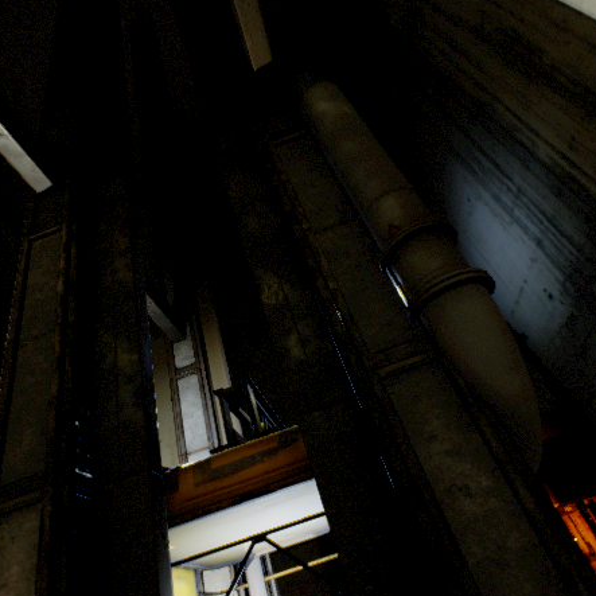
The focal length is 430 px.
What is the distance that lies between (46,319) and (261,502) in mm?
2716

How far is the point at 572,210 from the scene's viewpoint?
4.62 meters

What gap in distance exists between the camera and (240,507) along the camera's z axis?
3.83 metres

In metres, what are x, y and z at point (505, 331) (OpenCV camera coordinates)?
(1.37, 0.23, 2.97)

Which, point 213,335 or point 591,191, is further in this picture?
point 213,335

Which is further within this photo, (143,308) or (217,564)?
(217,564)

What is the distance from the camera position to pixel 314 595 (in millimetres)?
8052

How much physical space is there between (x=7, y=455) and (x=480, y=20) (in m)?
6.34

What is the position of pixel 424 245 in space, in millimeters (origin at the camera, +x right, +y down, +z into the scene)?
(941, -394, 3310)

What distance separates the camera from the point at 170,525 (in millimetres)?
3581

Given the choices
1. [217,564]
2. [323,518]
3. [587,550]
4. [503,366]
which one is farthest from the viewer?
[587,550]

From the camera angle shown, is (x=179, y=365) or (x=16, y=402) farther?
(x=179, y=365)

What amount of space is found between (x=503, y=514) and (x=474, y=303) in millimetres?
1274

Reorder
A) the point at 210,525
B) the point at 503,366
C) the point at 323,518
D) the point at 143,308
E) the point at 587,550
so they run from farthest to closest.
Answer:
the point at 587,550 → the point at 323,518 → the point at 143,308 → the point at 210,525 → the point at 503,366

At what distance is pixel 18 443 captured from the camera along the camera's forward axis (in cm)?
341

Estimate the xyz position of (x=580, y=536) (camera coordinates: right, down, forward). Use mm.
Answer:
(4234, 3597, 6848)

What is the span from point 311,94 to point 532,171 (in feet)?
8.60

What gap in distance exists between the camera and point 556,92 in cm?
421

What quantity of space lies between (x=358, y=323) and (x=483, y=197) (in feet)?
12.8

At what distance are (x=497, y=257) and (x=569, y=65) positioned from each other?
3.02 meters

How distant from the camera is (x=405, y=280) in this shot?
336 cm

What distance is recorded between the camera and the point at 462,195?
22.5ft

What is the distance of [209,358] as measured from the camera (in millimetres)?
8169
